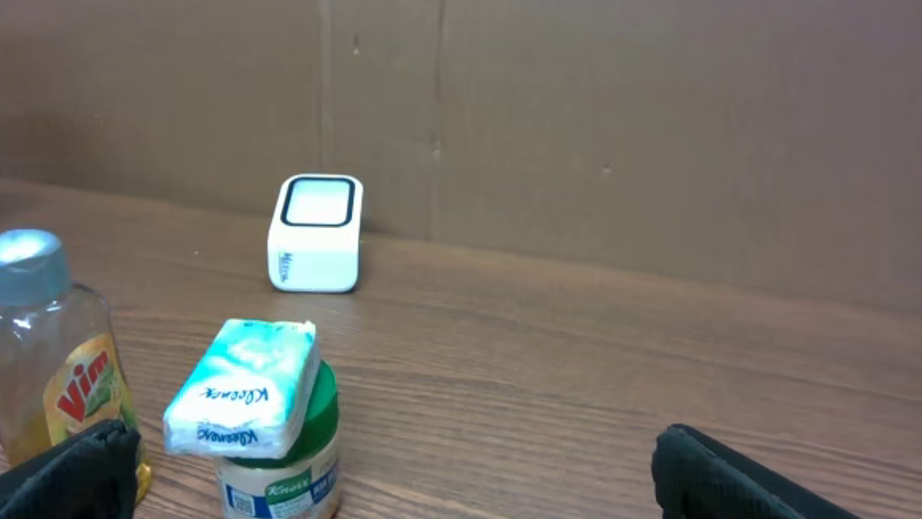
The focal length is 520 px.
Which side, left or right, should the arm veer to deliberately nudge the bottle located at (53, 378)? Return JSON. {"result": "left"}
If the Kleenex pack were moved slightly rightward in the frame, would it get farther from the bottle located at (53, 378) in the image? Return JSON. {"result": "yes"}
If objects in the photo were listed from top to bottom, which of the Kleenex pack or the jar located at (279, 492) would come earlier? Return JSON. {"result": "the Kleenex pack"}
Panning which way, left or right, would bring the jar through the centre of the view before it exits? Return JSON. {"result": "left"}
